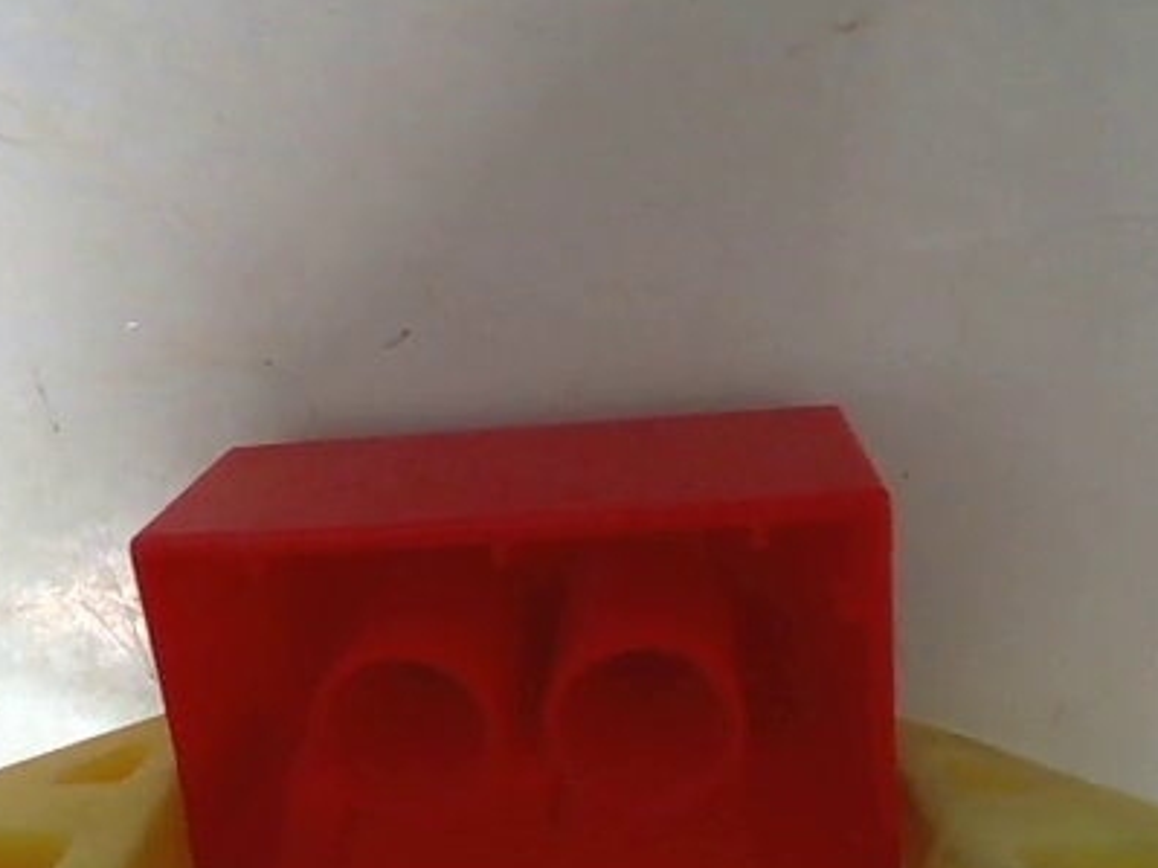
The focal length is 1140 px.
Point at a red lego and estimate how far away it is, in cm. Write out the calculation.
Pixel: (515, 686)
Edge pixels: (168, 695), (893, 672)
Size in pixels = sqrt((893 - 168)^2 + (695 - 672)^2) = 725 px
True size: about 4.9 cm
Depth = focal length * true size / size in pixels = 1140 * 4.9 / 725 = 7.7 cm
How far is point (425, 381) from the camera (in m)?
0.092
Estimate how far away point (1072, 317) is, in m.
0.086
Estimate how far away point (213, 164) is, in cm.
9.0
